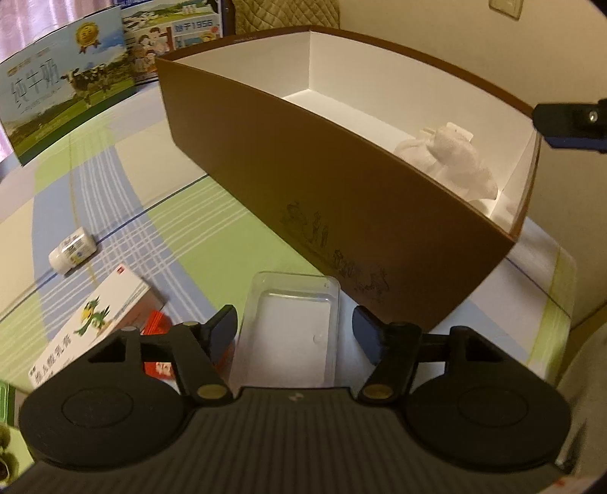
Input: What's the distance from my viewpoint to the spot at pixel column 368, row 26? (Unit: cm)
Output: 66.7 cm.
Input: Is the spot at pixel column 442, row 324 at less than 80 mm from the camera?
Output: no
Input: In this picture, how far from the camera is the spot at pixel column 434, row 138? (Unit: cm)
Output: Around 23.0 cm.
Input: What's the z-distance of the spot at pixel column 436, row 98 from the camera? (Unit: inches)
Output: Estimated at 11.0 in.
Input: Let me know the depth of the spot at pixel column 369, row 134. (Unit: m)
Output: I'd say 0.340 m.
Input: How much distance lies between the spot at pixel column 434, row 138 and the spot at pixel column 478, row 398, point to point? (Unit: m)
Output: Estimated: 0.241 m.
